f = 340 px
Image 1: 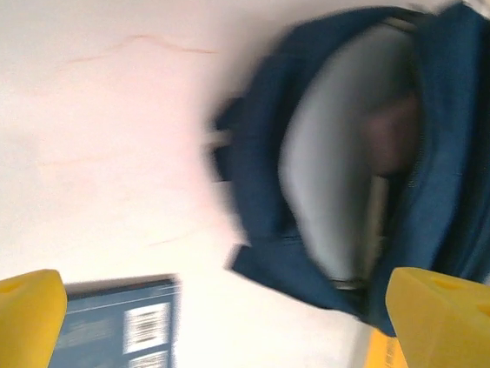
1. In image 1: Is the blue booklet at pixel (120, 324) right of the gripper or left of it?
Easy: left.
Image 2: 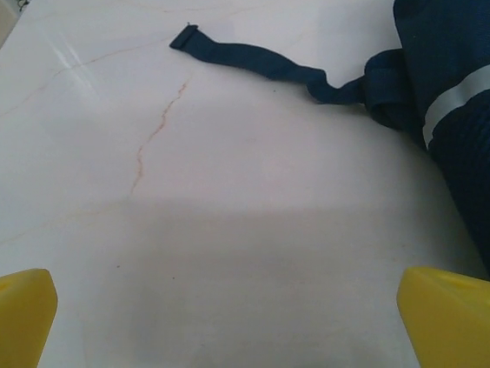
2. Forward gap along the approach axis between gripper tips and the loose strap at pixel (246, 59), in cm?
That'd be 19 cm.
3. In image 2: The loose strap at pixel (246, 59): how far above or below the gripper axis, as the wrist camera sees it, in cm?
Moving 3 cm up aligns it.
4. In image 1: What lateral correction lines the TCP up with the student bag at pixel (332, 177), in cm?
10 cm to the right, more or less.
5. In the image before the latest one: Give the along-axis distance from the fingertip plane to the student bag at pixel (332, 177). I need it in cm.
I'd say 20 cm.
